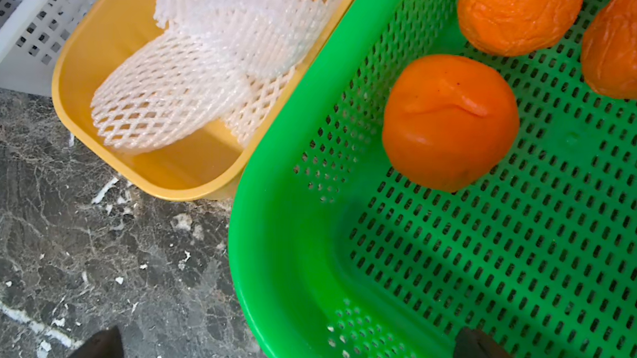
required lateral move for the green perforated basket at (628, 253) ... right
